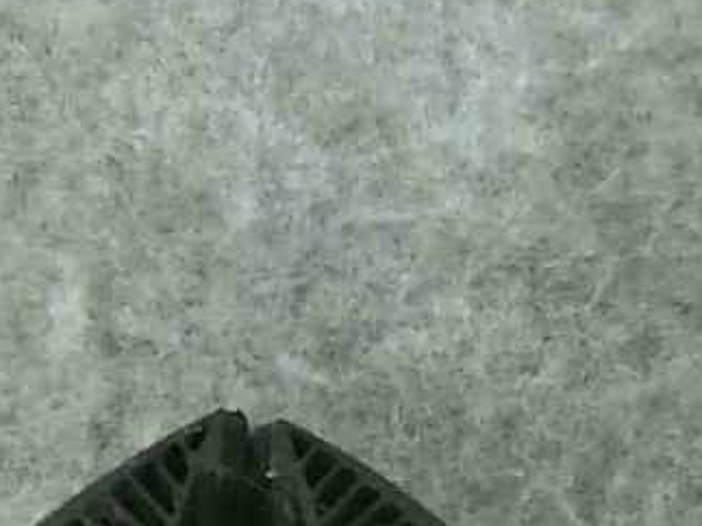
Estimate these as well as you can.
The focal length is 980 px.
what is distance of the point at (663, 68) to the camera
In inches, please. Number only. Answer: 6.4
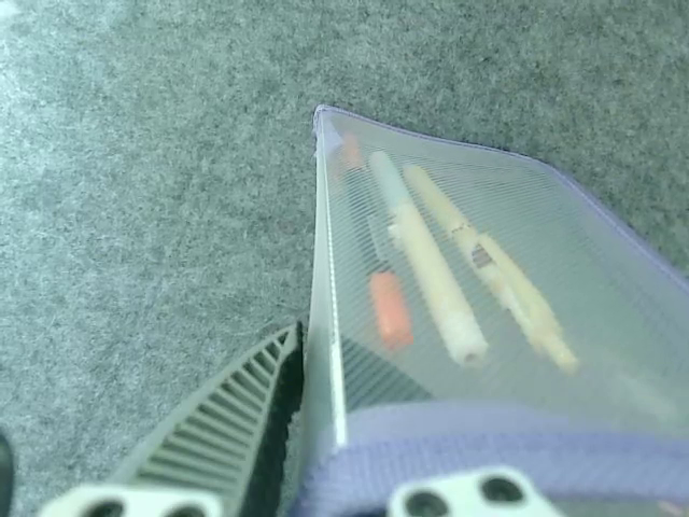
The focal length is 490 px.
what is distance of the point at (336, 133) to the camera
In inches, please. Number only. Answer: 8.6
